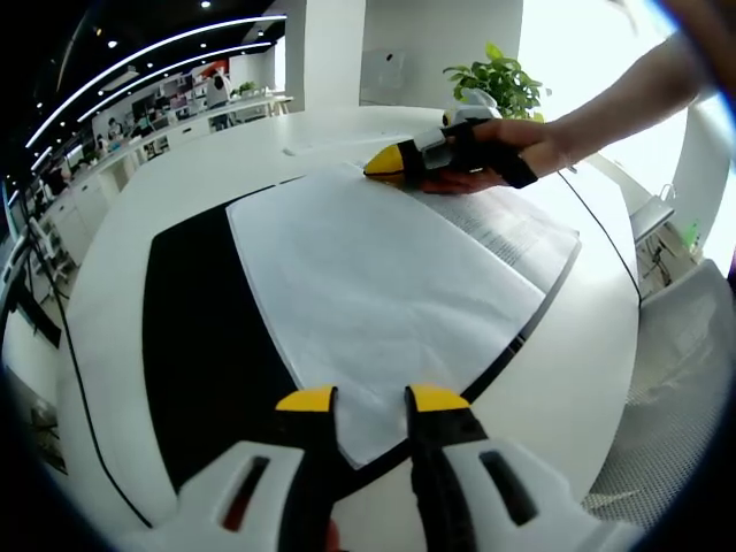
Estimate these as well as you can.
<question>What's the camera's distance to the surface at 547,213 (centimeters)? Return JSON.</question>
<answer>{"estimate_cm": 30.0}</answer>
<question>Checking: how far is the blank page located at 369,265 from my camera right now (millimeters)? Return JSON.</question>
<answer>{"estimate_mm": 189}</answer>
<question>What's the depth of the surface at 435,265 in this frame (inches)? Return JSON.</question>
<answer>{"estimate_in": 7.5}</answer>
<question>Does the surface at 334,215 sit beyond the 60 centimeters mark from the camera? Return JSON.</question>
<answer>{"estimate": false}</answer>
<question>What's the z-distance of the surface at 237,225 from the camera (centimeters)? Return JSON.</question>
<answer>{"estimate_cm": 22.6}</answer>
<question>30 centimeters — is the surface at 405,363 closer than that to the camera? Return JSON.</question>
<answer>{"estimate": true}</answer>
